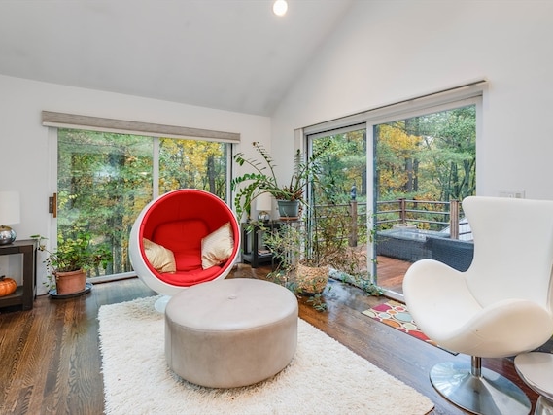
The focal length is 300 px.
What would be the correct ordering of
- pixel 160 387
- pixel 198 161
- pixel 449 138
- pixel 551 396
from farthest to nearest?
pixel 198 161 → pixel 449 138 → pixel 160 387 → pixel 551 396

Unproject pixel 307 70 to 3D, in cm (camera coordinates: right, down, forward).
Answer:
(41, -180, 393)

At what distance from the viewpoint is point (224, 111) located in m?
4.28

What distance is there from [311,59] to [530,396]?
149 inches

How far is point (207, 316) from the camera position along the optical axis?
1.67 meters

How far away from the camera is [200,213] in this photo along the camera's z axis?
329 cm

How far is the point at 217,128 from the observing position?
13.9 ft

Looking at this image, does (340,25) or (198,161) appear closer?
(340,25)

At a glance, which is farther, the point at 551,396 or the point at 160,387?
the point at 160,387

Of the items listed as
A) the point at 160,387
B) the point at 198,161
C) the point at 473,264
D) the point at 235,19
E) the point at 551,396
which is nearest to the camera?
the point at 551,396

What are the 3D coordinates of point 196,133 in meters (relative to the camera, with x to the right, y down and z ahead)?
(-1.07, -0.99, 4.01)

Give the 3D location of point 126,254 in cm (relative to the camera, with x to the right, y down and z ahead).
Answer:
(-187, 58, 371)

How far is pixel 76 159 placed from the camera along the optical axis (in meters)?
3.38

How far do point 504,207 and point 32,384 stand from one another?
2.93 m

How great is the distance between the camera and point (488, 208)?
188cm

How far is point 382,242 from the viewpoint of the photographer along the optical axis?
323 cm

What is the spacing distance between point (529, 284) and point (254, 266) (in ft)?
10.3

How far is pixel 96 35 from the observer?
2857 mm

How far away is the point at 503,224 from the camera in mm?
1803

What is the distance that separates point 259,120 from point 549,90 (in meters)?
3.42

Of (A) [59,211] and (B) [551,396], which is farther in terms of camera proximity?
(A) [59,211]

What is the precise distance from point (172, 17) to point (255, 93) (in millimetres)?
1464

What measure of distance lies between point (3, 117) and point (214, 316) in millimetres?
3072
